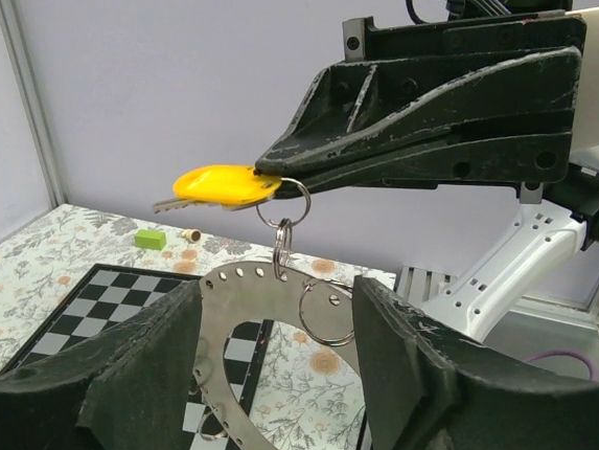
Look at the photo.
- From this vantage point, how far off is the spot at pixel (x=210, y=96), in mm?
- 745 mm
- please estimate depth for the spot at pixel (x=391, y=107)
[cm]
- 19.5 cm
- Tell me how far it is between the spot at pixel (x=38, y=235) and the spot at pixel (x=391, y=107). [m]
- 0.834 m
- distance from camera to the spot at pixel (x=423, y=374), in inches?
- 3.0 in
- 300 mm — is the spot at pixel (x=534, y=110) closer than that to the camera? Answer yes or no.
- Yes
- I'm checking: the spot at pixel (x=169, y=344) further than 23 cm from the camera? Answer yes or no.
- No
